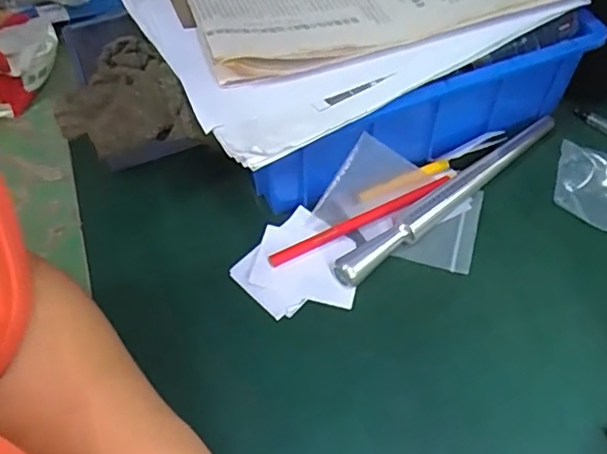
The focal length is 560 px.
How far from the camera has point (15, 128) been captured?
194.6 centimetres

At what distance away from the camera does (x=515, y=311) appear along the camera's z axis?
371mm

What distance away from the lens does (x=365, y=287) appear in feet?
1.287

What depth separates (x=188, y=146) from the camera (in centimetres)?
47.9

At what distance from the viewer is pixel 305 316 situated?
382mm

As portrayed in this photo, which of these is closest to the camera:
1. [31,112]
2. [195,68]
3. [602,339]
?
[602,339]

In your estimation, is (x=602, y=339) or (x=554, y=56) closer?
(x=602, y=339)

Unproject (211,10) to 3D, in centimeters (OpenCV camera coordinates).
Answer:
(-6.4, -15.1, 38.7)

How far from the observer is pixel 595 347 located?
1.168 feet

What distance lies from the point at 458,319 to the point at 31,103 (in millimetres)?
1928

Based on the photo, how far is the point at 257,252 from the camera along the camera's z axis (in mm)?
405

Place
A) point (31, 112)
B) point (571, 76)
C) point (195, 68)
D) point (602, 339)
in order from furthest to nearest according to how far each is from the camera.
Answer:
point (31, 112) → point (571, 76) → point (195, 68) → point (602, 339)

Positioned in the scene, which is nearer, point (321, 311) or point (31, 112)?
point (321, 311)

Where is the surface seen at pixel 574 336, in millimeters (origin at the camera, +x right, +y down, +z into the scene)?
(175, 71, 360)

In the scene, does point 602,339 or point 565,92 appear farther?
point 565,92

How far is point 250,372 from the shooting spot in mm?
365

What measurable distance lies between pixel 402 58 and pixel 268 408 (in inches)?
9.84

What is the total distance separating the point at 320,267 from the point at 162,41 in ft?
0.720

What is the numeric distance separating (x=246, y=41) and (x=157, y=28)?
12.1 centimetres

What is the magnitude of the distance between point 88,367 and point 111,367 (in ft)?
0.036

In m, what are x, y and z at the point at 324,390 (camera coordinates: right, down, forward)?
(0.013, 0.103, 0.351)

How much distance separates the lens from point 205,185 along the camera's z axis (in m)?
0.445

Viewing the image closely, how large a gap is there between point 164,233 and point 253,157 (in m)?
0.121
